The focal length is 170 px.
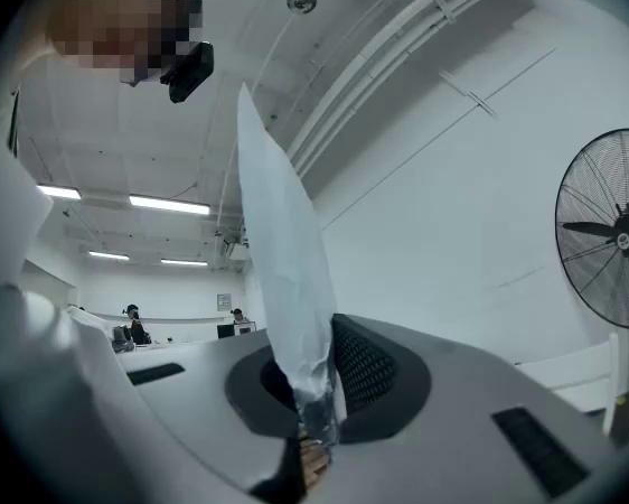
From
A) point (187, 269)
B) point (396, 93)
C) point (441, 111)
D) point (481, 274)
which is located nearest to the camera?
point (481, 274)

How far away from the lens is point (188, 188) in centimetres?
282.0

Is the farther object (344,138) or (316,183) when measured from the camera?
(316,183)

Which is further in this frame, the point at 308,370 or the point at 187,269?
the point at 187,269

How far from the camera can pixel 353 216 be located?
1649mm

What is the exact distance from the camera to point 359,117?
1.564m

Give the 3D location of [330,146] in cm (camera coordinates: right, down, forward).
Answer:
(19.8, -142.3, 202.6)

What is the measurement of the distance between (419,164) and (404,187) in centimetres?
21.6

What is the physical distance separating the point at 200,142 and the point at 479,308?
366.1 cm

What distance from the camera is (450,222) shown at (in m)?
0.879

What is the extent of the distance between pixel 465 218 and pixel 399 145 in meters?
0.843

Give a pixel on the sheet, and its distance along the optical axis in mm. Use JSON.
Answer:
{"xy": [277, 255], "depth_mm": 84}

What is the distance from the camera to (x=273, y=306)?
81 millimetres

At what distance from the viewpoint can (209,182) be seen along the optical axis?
283.4 cm

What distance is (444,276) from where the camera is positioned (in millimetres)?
911

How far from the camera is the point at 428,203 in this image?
3.300 ft

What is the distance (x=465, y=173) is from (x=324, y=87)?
187.0 cm

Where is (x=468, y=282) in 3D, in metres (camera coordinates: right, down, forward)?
(0.911, 0.207, 0.782)
